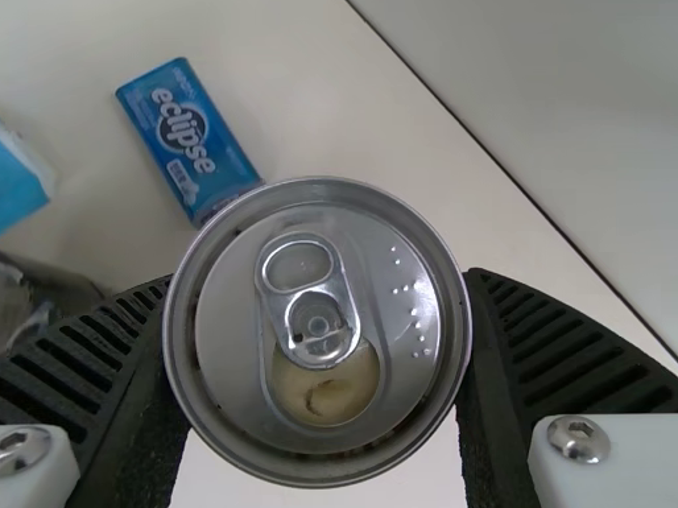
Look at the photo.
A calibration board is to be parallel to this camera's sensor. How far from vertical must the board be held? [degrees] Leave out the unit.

80

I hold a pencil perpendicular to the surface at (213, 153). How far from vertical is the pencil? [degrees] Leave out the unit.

1

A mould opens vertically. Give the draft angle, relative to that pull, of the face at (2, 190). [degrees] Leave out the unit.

34

